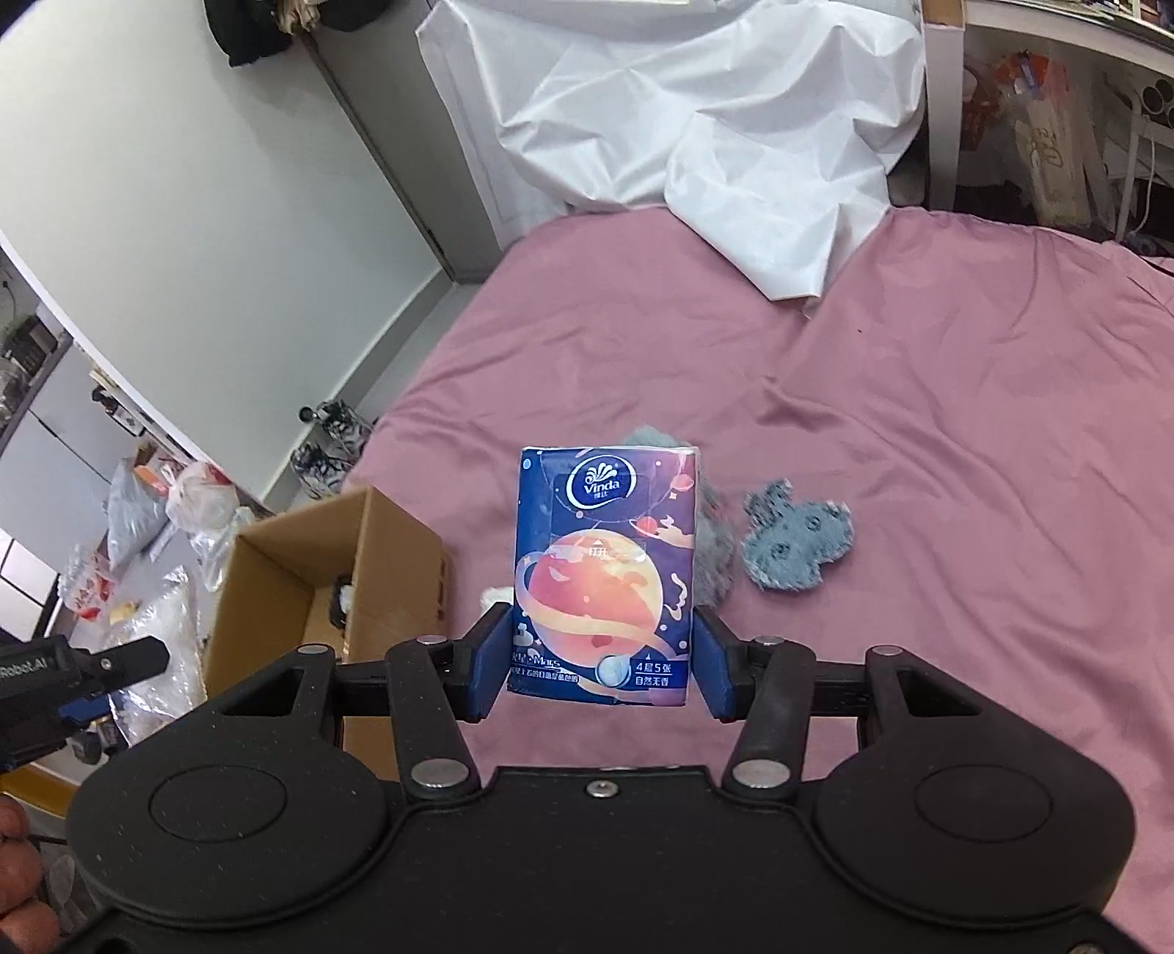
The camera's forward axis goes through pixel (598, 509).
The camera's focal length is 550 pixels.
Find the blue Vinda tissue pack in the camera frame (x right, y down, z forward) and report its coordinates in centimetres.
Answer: 0.1, 0.8, 13.0
